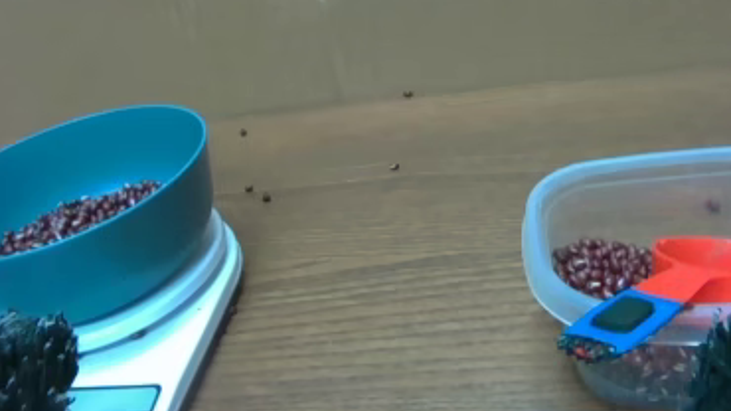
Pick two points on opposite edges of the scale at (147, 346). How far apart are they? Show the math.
Physical size ≈ 6.6 cm
Opposite edges: (89, 322), (200, 374)
Size in the image = √((200 - 89)² + (374 - 322)²) = 123 px
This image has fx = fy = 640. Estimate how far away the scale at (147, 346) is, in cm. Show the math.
Distance = focal length × physical size / size in the image = 640 × 6.6 / 123 = 34.3 cm
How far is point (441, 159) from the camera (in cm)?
52.1
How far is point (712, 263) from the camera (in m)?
0.290
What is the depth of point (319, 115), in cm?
64.1
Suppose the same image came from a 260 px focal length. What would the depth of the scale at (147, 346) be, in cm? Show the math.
Distance = focal length × physical size / size in the image = 260 × 6.6 / 123 = 14.0 cm
